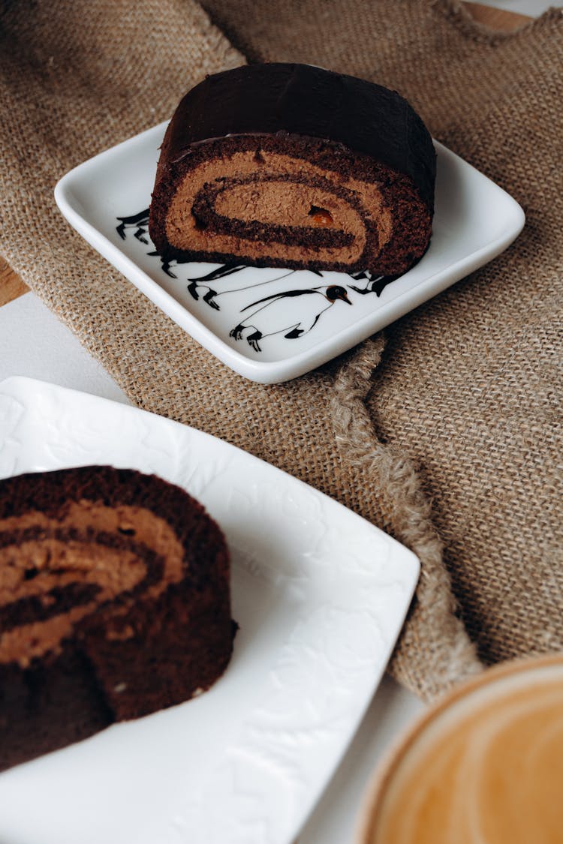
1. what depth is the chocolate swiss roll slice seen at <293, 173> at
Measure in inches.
15.1
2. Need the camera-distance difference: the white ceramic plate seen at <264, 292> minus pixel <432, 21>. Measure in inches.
-3.5
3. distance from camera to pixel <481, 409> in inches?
14.1
